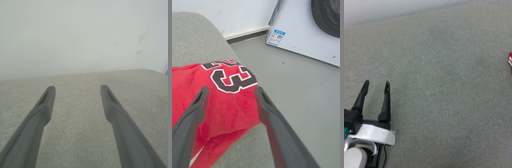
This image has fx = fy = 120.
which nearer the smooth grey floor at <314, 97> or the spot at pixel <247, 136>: the spot at pixel <247, 136>
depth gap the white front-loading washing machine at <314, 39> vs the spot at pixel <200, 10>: 11.0 inches
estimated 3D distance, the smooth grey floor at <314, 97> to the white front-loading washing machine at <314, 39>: 13.5 inches
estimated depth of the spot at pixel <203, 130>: 5.0 inches
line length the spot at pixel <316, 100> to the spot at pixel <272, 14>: 22.8 inches
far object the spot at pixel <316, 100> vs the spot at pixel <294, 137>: the spot at pixel <316, 100>
